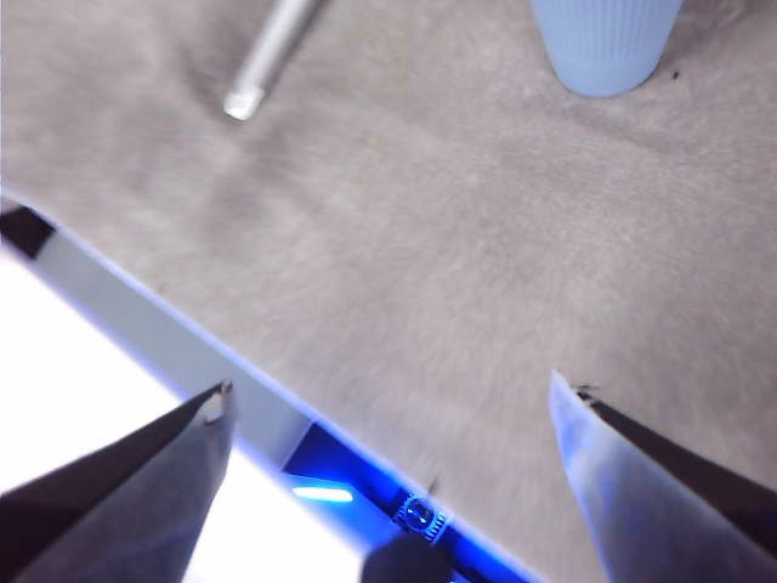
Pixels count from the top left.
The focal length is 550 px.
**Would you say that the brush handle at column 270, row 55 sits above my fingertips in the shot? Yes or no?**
Yes.

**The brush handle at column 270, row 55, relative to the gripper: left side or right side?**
My answer: left.

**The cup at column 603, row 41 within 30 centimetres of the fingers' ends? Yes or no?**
yes

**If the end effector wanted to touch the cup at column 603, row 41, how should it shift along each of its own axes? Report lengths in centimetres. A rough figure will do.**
You'd move 9 centimetres to the right, 9 centimetres up and 15 centimetres forward.

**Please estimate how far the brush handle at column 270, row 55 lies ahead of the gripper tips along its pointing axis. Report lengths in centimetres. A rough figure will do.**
About 30 centimetres.

